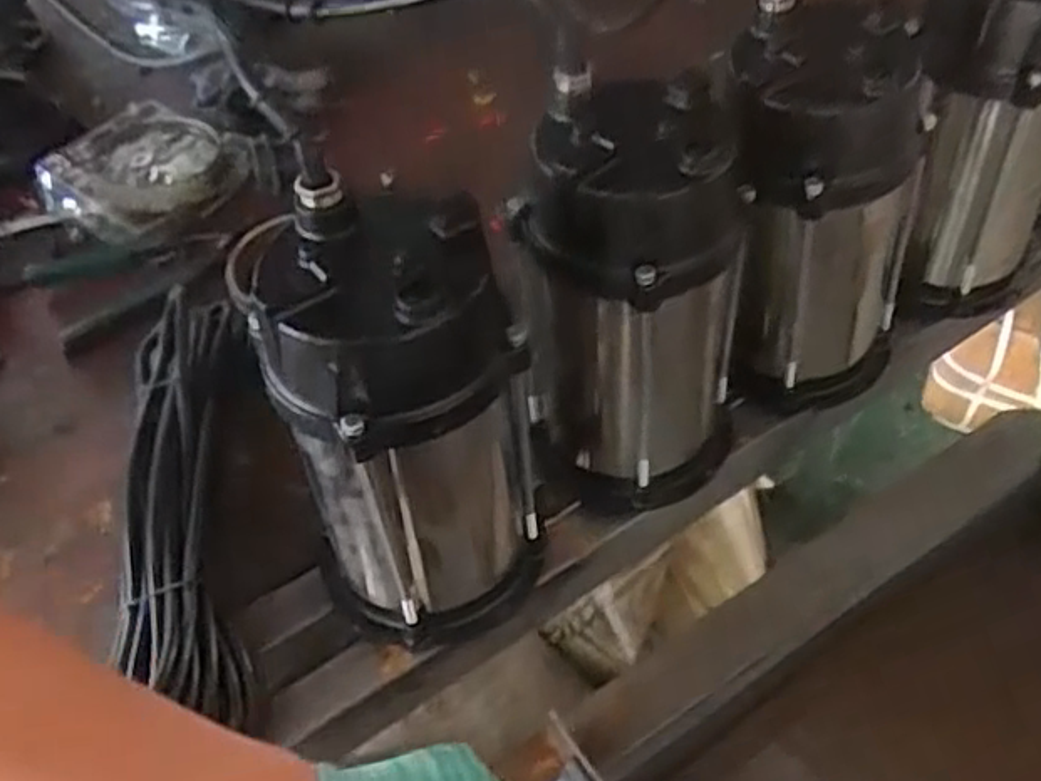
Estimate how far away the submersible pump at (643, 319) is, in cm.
62.1
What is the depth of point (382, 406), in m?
0.519
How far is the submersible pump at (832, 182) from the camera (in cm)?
65.9
